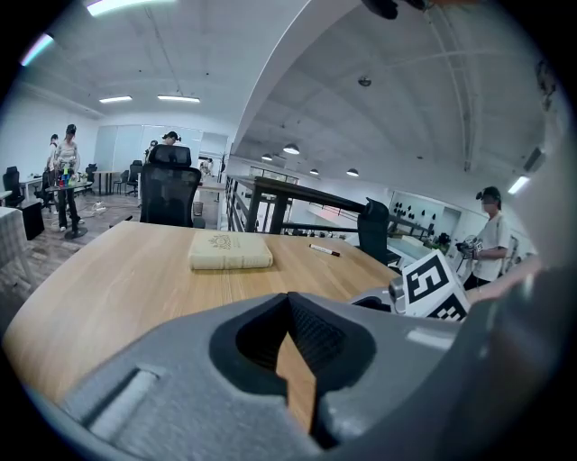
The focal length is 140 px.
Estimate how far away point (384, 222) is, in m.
1.05
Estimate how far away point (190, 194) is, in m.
0.99
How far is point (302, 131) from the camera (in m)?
4.29
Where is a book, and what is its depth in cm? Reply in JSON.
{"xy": [229, 251], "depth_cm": 35.0}
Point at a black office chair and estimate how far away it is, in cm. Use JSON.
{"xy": [169, 188], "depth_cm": 87.3}
